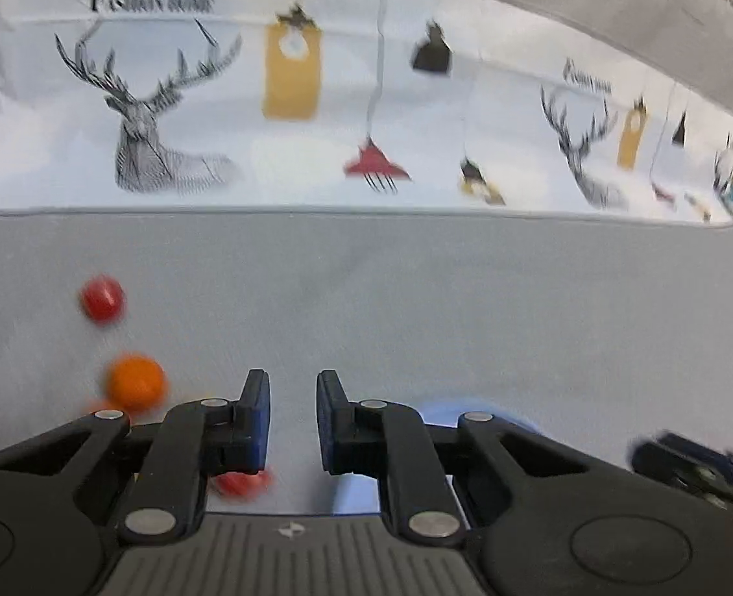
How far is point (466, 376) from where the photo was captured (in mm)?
393

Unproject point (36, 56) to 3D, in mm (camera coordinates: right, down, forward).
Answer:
(-328, -245, 362)

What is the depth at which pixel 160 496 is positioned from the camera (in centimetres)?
6.6

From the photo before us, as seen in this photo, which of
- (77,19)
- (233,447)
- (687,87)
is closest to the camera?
(233,447)

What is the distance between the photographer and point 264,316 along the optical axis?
368 mm

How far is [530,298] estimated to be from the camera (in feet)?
1.590

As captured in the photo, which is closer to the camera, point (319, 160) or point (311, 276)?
point (311, 276)

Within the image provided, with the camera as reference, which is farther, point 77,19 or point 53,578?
point 77,19

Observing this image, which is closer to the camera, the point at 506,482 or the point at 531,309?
the point at 506,482

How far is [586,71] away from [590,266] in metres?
0.323

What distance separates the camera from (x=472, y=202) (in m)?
0.564

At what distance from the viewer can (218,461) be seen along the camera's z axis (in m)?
0.102

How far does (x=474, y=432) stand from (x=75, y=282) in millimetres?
334

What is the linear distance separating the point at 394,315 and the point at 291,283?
0.297 feet

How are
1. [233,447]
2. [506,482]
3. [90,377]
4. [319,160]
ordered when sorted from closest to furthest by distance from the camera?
1. [506,482]
2. [233,447]
3. [90,377]
4. [319,160]

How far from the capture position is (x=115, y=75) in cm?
41.4

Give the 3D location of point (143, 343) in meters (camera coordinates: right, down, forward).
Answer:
(-0.156, 0.034, 0.315)

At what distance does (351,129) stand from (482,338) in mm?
283

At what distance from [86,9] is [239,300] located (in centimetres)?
33.7

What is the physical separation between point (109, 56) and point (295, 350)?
356 millimetres

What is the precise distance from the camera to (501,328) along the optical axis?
17.44 inches

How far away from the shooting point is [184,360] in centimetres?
31.9

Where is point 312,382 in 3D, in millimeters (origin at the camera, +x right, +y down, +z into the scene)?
(-38, 61, 345)
